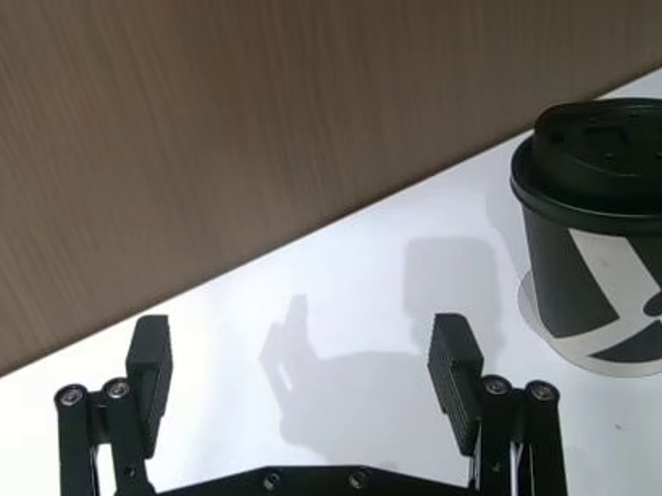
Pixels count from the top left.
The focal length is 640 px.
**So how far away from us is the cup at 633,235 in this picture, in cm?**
23.6 centimetres

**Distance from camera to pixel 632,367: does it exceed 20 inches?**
no

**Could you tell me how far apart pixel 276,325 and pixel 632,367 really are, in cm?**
16.6 centimetres

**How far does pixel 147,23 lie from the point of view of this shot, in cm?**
32.2 centimetres

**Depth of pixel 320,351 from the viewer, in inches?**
12.7 inches

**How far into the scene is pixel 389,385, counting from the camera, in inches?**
11.3 inches

